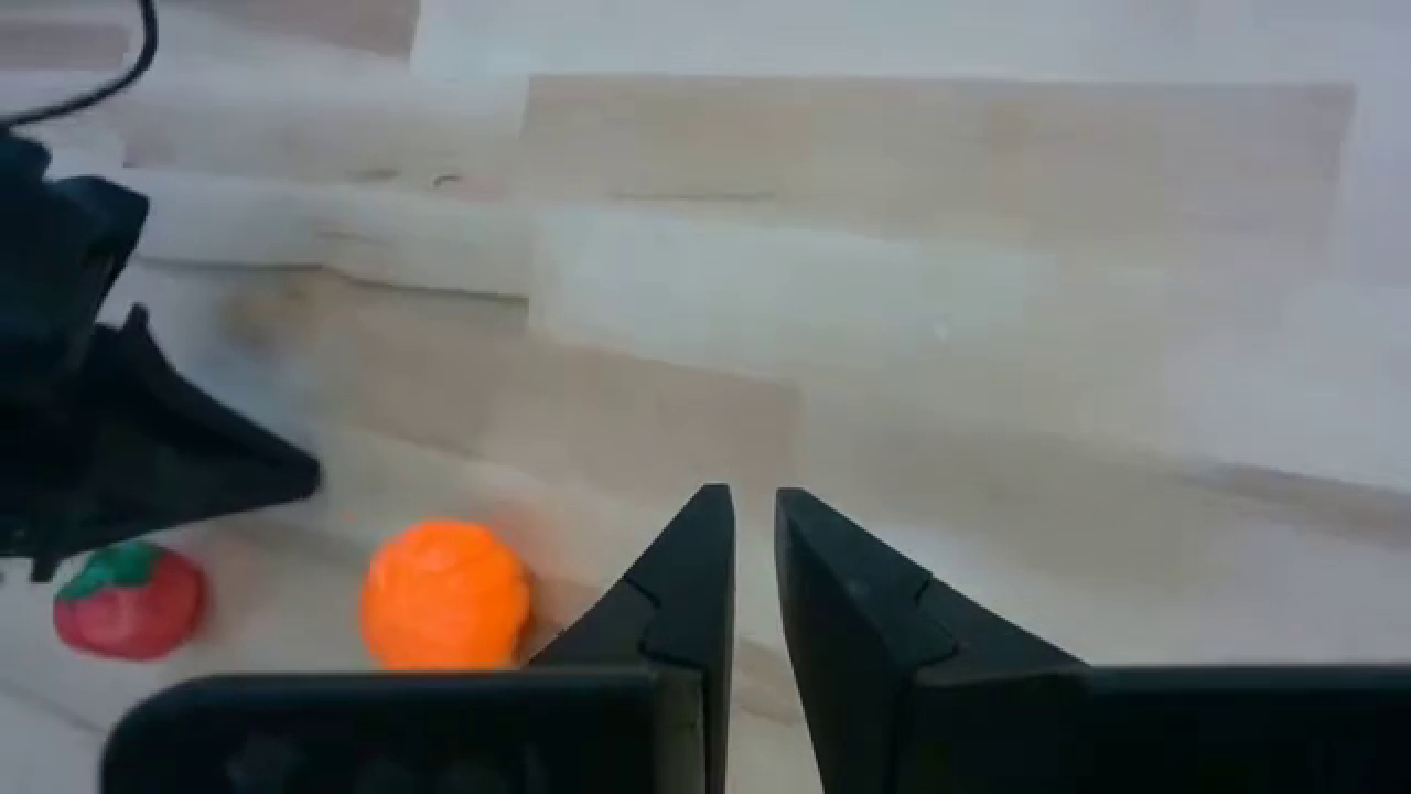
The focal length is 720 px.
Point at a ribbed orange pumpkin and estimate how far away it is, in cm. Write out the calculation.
Pixel: (448, 587)
Edges: (362, 594), (528, 594)
Size in the image = 528 - 362 = 166 px
Real size ~ 4.9 cm
Distance = focal length * real size / size in the image = 720 * 4.9 / 166 = 21.3 cm
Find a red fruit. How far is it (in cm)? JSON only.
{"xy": [128, 605], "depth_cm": 26.5}
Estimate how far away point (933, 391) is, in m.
0.191
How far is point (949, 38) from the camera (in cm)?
19.2
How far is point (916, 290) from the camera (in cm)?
19.4
